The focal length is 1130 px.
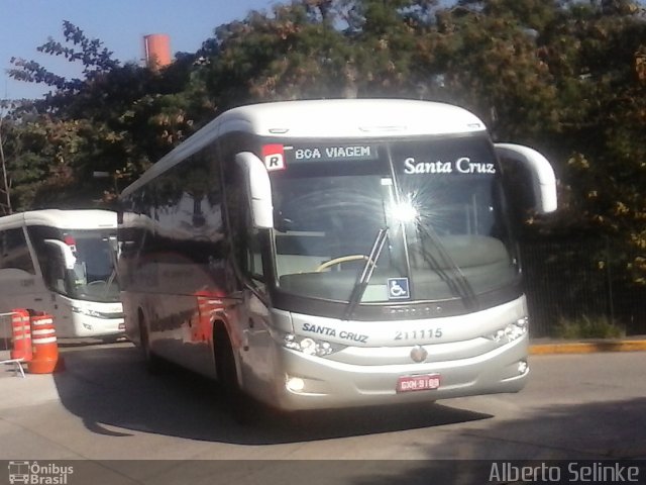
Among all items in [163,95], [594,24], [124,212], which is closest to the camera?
[124,212]

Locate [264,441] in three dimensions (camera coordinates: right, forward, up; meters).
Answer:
(-0.58, 11.20, -1.97)

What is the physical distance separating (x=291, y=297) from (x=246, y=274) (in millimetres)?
799

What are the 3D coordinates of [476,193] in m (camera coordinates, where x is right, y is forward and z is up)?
(1.50, 10.99, 0.48)

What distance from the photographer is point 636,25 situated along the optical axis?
23.5 meters

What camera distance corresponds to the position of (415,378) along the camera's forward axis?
406 inches

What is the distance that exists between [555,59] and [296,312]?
15151 mm

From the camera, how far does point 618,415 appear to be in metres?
11.0

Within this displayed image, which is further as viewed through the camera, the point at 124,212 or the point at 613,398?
the point at 124,212

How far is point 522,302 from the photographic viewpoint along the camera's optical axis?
35.9ft

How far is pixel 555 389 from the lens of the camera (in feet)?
43.3

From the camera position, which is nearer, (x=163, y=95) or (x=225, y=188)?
(x=225, y=188)

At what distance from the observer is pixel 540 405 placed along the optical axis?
12016 mm

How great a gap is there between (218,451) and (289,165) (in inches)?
112

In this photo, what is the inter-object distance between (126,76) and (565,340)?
1770 centimetres

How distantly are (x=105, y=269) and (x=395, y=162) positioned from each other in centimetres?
1550

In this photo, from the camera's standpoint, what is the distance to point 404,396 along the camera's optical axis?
10367mm

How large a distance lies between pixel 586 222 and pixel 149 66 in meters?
14.8

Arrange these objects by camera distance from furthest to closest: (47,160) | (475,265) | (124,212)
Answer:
(47,160)
(124,212)
(475,265)

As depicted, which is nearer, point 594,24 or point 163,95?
point 594,24

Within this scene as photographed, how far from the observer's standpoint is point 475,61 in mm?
23094

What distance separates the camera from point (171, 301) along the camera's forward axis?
1517 cm

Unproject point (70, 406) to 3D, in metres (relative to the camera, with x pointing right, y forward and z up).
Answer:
(-3.27, 14.59, -2.12)
